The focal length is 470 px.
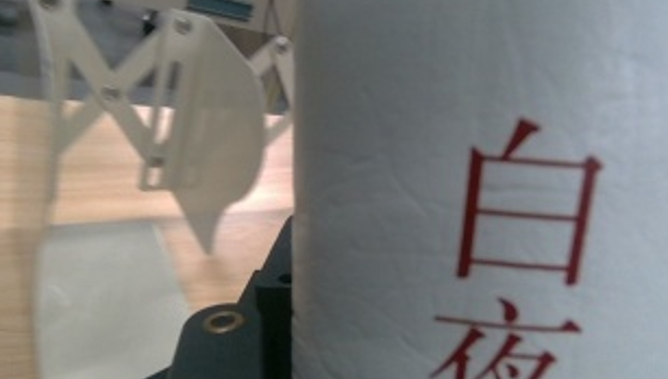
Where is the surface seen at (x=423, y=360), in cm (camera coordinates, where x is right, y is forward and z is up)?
(1.1, 5.6, -2.1)

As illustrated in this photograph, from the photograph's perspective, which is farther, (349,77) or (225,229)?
(225,229)

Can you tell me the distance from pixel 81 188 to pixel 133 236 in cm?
6.1

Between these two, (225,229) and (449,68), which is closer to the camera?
(449,68)

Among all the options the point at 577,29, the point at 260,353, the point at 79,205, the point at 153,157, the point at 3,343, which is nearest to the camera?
the point at 577,29

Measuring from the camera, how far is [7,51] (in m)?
1.44

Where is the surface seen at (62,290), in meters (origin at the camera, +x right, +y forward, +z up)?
(-0.160, 0.287, -0.060)

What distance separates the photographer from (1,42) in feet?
4.80

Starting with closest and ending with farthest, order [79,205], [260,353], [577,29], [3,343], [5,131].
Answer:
[577,29] → [260,353] → [3,343] → [79,205] → [5,131]

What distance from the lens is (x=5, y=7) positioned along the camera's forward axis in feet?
4.98

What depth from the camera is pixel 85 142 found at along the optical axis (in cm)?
40.9

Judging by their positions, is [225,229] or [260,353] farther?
[225,229]

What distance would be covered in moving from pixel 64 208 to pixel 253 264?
136 mm

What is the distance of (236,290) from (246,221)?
0.08 metres

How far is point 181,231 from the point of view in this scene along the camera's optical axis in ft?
1.20

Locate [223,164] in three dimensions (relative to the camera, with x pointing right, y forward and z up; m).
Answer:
(-0.069, 0.306, 0.015)

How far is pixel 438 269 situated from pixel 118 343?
270 millimetres

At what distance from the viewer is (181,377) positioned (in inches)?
2.63

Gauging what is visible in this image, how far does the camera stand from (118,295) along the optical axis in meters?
0.30

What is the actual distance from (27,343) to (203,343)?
240 mm

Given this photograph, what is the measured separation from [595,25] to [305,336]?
0.05 meters

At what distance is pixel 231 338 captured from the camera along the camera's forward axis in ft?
0.25

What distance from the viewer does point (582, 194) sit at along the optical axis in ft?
0.16
